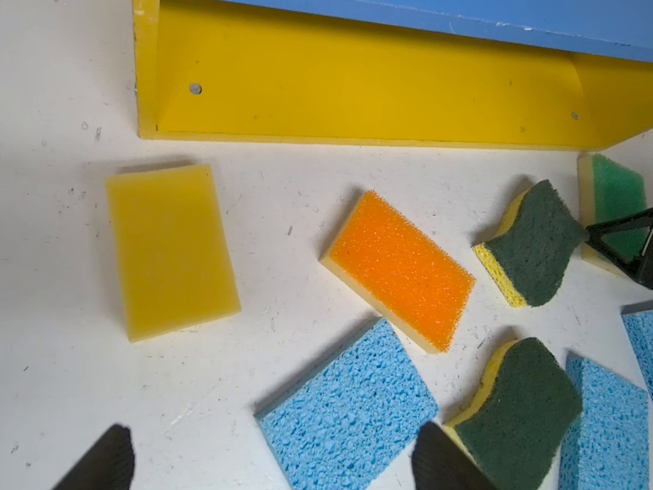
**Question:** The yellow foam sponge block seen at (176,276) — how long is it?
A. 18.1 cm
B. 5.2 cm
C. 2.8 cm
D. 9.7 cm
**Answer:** D.

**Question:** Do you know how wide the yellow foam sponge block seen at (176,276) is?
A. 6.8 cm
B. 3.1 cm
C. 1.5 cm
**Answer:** A.

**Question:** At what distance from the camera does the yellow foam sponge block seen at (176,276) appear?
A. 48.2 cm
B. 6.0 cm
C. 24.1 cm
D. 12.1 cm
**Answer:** C.

